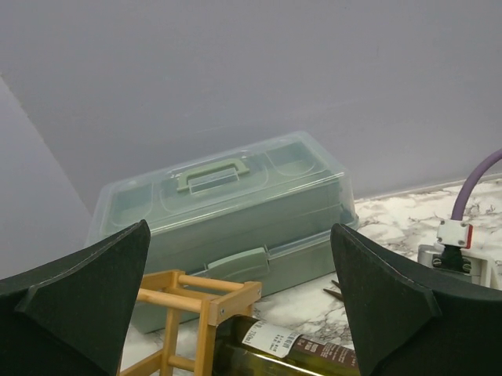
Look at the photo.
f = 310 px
end effector tip to the bottle distance (cm) ... 18.9
